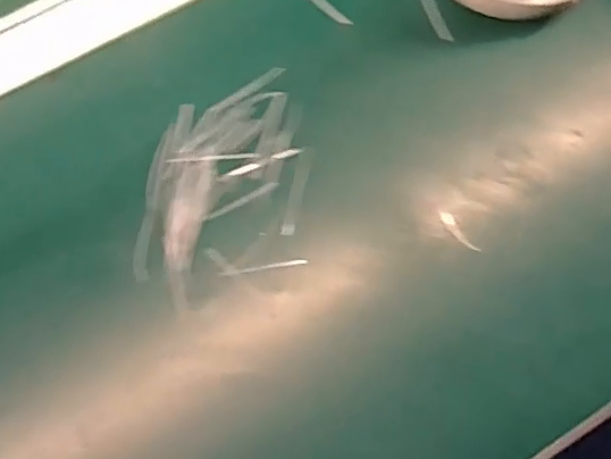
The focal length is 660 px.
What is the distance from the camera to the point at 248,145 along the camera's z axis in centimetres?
40.2

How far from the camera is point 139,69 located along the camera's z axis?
1.463 feet

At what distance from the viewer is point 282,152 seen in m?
0.402

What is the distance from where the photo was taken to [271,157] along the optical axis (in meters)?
0.399

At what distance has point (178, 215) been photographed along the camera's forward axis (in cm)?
39.1

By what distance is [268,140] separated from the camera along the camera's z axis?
0.403 meters

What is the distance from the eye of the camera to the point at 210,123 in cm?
40.6

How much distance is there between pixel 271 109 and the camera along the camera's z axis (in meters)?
0.409

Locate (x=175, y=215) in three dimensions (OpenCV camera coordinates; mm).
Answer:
(-76, -9, 391)

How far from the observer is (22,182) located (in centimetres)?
42.8
